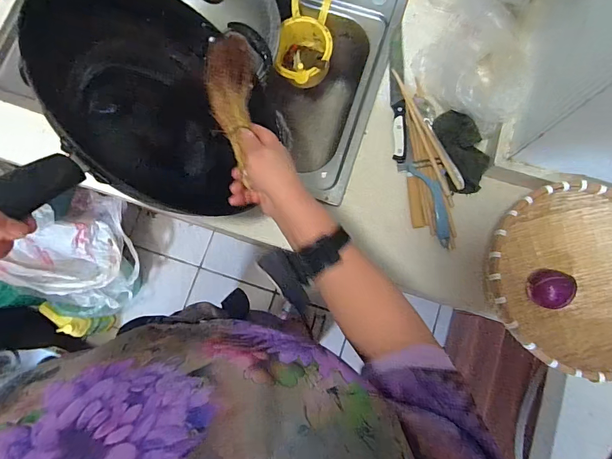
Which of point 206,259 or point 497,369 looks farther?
point 206,259

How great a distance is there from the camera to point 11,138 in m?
0.725

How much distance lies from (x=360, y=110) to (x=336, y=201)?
17.1 centimetres

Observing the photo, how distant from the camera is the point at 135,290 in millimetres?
1417

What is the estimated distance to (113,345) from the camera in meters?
0.306

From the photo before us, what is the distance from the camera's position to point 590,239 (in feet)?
1.807

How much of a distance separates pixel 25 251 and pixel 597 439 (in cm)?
133.4

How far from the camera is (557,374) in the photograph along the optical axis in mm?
540

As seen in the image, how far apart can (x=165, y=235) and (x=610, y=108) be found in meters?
1.367

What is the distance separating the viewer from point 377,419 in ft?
0.836

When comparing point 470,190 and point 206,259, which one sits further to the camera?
point 206,259

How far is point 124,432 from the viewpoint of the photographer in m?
0.220

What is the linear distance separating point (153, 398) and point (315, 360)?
118 mm

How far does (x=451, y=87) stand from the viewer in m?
0.545

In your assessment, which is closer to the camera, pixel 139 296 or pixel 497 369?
pixel 497 369

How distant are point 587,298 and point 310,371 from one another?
20.39 inches

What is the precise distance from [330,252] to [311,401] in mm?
158

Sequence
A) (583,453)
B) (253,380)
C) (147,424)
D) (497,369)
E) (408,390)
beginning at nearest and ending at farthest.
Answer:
(147,424) < (253,380) < (408,390) < (583,453) < (497,369)

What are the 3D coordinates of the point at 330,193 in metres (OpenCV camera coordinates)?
(0.041, -0.060, 0.596)

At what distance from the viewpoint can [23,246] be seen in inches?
41.09

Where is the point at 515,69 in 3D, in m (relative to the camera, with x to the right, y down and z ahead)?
(0.354, -0.272, 0.596)

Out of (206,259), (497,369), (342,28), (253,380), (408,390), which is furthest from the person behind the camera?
(206,259)

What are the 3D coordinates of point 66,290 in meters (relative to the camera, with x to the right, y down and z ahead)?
(-0.686, 0.175, 1.082)
